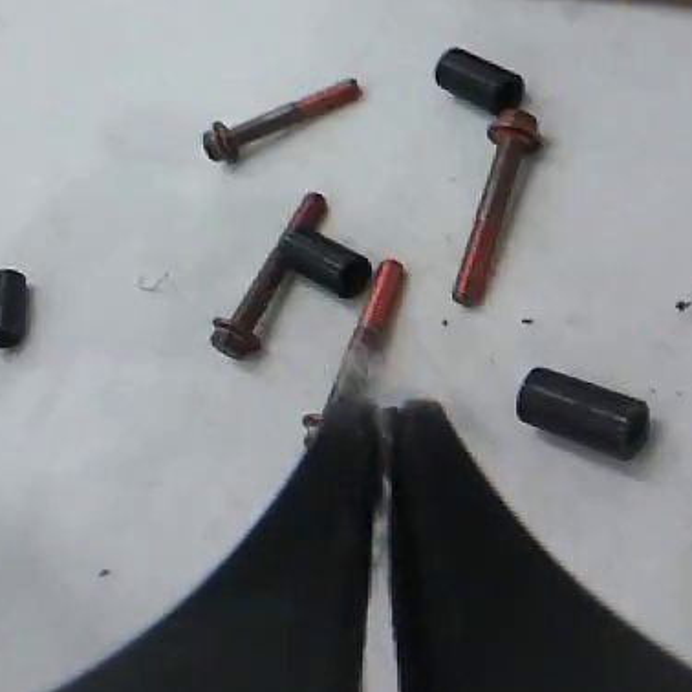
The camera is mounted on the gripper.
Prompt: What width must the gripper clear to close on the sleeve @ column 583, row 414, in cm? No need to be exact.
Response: 2 centimetres

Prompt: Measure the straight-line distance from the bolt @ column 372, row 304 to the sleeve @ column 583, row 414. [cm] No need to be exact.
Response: 9 centimetres

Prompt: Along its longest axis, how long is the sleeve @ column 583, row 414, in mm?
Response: 38 millimetres

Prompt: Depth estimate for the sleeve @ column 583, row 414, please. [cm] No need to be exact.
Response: 26 centimetres

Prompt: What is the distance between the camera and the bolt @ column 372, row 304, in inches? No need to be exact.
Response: 13 inches

